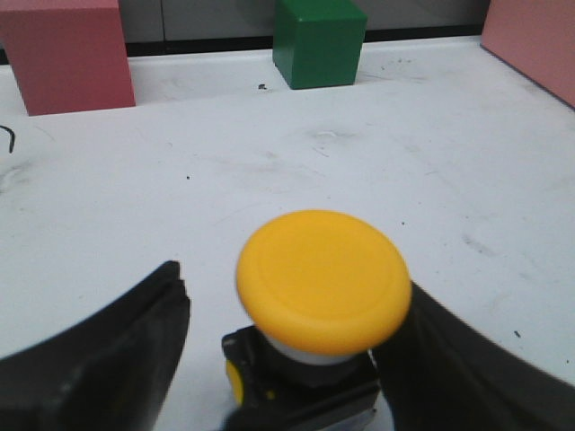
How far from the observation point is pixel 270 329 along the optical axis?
0.08 metres

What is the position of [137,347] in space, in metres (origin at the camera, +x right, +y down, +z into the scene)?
(-0.029, 0.029, 0.084)

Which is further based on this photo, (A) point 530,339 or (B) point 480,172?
(B) point 480,172

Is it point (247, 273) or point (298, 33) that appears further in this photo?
point (298, 33)

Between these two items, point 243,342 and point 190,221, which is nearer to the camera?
point 243,342

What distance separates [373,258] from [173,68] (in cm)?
25.9

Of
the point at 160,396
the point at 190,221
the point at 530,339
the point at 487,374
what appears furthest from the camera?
the point at 190,221

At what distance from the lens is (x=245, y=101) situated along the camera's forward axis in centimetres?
28.9

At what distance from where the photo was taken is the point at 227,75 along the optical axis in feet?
1.02

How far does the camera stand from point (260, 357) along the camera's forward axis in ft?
0.35

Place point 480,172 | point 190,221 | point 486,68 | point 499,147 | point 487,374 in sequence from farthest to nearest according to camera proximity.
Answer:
point 486,68, point 499,147, point 480,172, point 190,221, point 487,374

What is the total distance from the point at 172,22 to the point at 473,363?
31.0cm

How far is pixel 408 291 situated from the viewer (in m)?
0.09

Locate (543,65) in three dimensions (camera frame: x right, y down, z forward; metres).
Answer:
(0.189, -0.096, 0.330)

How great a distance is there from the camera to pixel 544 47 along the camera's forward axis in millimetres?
325

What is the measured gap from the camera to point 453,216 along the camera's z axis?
0.22m

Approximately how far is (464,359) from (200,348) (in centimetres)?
10.5

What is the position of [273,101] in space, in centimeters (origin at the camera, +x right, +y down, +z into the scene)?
(-1.0, -6.3, 29.2)

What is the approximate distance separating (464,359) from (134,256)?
145mm

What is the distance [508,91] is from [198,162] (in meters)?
0.24

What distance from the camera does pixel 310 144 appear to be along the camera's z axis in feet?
0.85

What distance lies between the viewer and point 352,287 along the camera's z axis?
0.09 metres

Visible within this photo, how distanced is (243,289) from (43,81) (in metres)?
0.22
